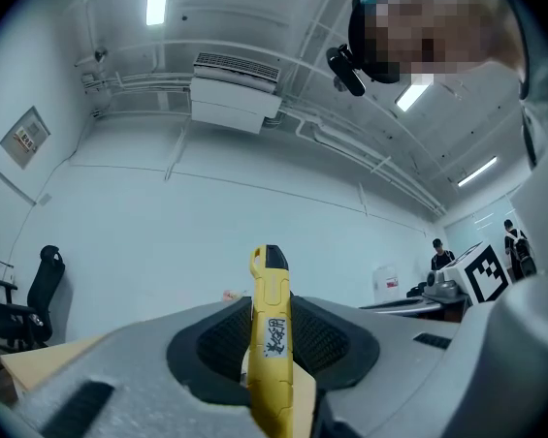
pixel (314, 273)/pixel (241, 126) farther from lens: pixel (241, 126)
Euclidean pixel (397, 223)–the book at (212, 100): not in frame
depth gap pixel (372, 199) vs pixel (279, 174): 0.49 m
